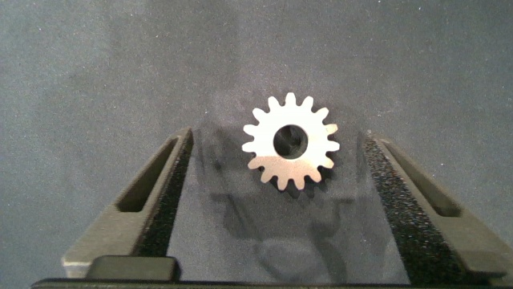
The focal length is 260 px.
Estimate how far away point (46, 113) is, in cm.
13.7
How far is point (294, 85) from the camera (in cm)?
13.6
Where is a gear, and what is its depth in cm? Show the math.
Pixel: (296, 165)
Endpoints: (288, 93), (292, 179)
Apparent span = sqrt((292 - 288)^2 + (179 - 93)^2) = 86 px
True span ≈ 3.8 cm
Depth = focal length * true span / apparent span = 260 * 3.8 / 86 = 11.5 cm
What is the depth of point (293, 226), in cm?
14.2
